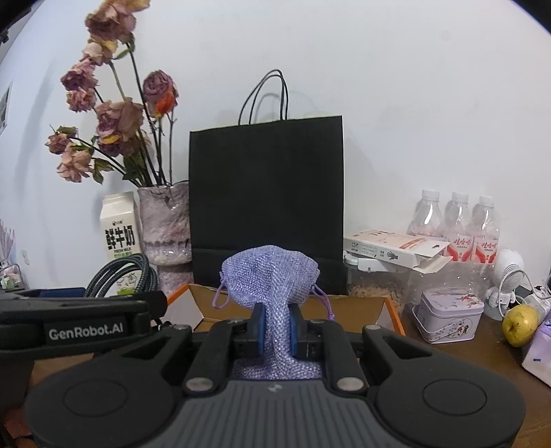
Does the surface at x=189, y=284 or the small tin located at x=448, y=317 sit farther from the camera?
surface at x=189, y=284

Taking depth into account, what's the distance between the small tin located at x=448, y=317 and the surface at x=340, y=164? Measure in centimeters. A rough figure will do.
27

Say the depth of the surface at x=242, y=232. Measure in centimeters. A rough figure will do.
39

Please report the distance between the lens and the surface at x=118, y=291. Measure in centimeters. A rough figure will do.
44

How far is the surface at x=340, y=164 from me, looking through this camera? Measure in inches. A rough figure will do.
12

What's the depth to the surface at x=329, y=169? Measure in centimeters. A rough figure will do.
32

